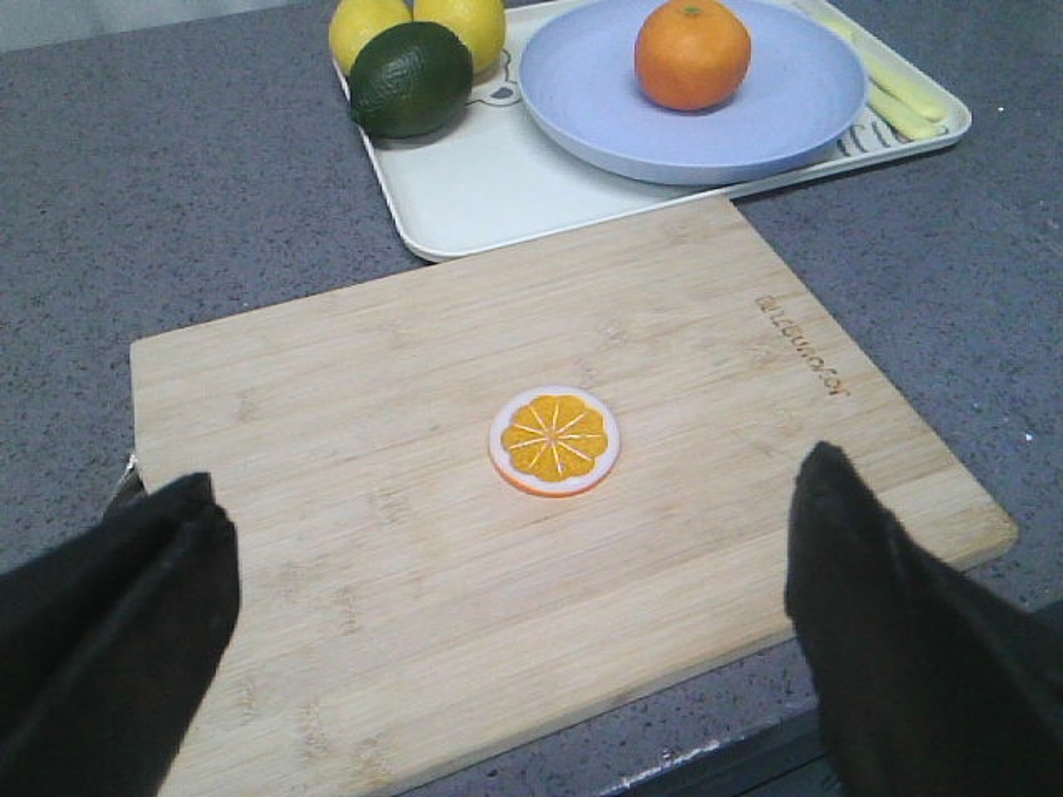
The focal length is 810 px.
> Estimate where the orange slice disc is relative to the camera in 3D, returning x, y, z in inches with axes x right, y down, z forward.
(0.4, 1.3, 13.9)
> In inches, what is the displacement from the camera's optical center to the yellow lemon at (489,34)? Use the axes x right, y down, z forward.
(-1.2, -8.7, 21.7)
